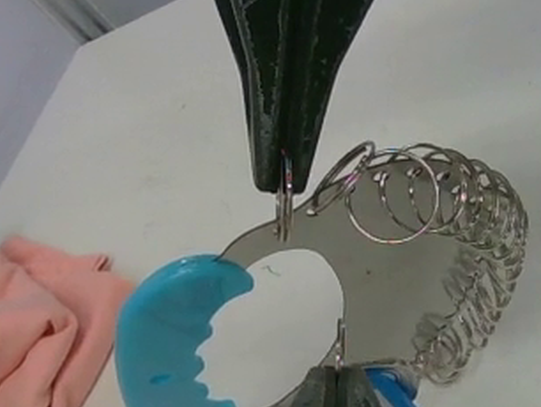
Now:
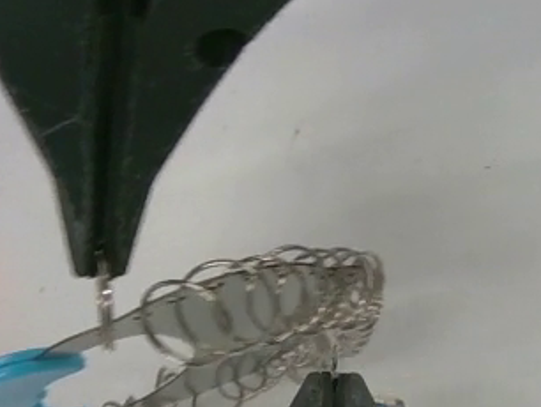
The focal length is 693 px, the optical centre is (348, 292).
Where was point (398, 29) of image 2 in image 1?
out of view
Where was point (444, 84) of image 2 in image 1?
out of view
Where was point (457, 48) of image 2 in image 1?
out of view
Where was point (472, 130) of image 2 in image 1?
out of view
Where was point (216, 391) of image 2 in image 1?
out of view
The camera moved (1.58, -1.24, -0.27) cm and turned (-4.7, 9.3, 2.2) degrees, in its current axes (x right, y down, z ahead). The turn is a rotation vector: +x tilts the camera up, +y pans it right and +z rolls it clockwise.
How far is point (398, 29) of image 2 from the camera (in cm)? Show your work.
Same point in image 1: out of view, so can't triangulate
Depth: about 36.0 cm
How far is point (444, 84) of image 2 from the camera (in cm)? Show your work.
Same point in image 1: out of view, so can't triangulate
Depth: about 33.0 cm
